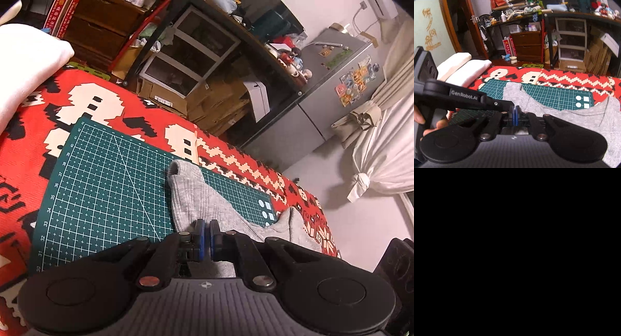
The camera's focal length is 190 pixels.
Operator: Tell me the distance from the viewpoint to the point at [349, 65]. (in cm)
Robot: 84.9
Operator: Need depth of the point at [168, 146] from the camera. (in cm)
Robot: 22.6
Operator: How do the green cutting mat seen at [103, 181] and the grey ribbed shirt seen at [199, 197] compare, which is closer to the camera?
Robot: green cutting mat
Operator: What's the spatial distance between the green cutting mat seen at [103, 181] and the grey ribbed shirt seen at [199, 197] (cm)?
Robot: 8.9
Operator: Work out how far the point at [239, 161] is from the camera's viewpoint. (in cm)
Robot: 32.9
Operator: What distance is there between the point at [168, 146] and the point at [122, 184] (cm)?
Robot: 8.9
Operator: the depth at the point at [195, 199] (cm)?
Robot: 18.0
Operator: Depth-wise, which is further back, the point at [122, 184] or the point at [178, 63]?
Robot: point at [178, 63]
